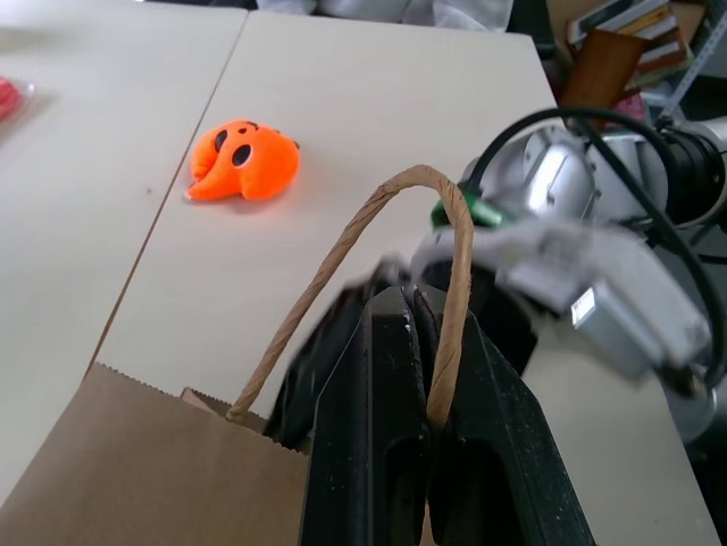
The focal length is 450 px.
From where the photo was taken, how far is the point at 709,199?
10.55 inches

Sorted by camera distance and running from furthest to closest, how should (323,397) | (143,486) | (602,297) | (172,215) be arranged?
(172,215) → (602,297) → (143,486) → (323,397)

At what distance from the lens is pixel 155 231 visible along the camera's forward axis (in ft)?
1.15

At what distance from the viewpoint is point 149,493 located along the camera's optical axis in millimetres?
98

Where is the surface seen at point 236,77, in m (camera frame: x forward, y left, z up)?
(0.496, 0.144, 0.217)

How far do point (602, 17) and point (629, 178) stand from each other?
125.6 centimetres

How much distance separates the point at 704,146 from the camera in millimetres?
267

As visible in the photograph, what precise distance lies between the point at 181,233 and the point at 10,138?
0.672ft

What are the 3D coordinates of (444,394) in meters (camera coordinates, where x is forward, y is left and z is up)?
(0.061, -0.011, -0.016)

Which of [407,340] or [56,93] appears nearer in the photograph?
[407,340]

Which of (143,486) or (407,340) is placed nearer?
(407,340)

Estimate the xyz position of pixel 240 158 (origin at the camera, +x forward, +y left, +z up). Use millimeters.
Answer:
(356, 100, 91)

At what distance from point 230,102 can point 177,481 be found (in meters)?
0.44

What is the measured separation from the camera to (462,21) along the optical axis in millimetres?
725

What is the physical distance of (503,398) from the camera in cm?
6.4

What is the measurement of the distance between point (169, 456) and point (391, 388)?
0.07 meters

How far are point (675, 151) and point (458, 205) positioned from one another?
255mm

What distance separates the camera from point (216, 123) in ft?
1.44

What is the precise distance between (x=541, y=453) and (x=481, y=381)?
0.01 metres

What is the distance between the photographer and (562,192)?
223 mm

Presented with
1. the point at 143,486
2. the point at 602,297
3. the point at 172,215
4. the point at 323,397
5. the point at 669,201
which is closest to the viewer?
the point at 323,397

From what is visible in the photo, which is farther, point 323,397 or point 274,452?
point 274,452

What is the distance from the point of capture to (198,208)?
368 mm
